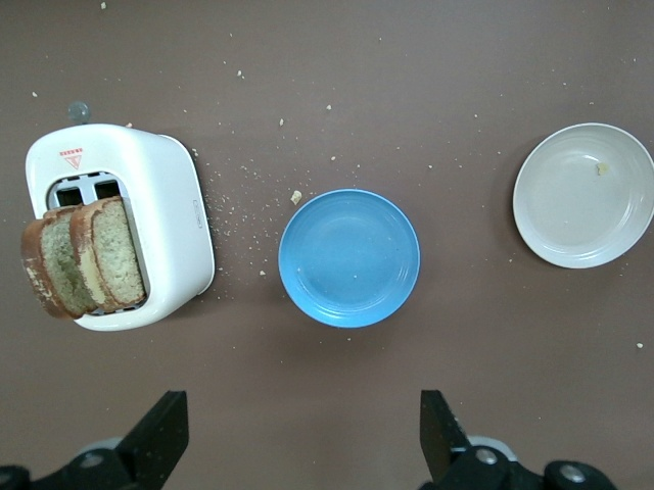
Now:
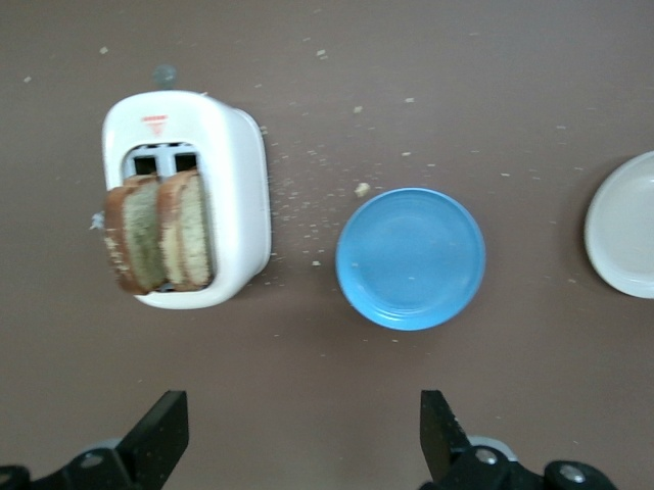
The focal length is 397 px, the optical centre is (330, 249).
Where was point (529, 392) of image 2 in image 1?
[487, 374]
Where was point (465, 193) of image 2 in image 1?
[395, 188]
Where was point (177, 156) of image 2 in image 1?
[97, 185]
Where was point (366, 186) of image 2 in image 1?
[298, 193]
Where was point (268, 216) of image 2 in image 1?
[208, 233]
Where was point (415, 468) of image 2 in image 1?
[390, 467]
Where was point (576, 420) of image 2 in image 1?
[537, 395]
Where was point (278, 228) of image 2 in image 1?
[222, 243]
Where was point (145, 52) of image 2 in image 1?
[74, 91]
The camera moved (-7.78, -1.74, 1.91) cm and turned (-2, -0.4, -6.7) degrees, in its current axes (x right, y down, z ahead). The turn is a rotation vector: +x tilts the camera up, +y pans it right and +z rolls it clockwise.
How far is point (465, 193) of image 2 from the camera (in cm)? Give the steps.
Match in image 1: (395, 188)
Lens distortion: small
Without the rotation = (395, 188) rotated by (2, 0.4, 6.7) degrees = (406, 182)
Disparity in x = 406 − 465 = -59 px
Pixels from centre = 406 − 330 = 76 px
Depth = (focal length × move right − pixels from centre × move ahead) / disparity = (397 × (-7.78) − 76 × 1.91) / (-59) = (-3088.66 − 145.16) / (-59) = -3233.82 / (-59) = 54.8 cm
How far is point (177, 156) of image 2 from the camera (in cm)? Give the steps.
Match in image 1: (97, 185)
Lens distortion: small
Without the rotation = (97, 185) rotated by (2, 0.4, 6.7) degrees = (109, 144)
Disparity in x = 109 − 177 = -68 px
Pixels from centre = 109 − 330 = -221 px
Depth = (focal length × move right − pixels from centre × move ahead) / disparity = (397 × (-7.78) − (-221) × 1.91) / (-68) = (-3088.66 − (-422.11)) / (-68) = -2666.55 / (-68) = 39.2 cm
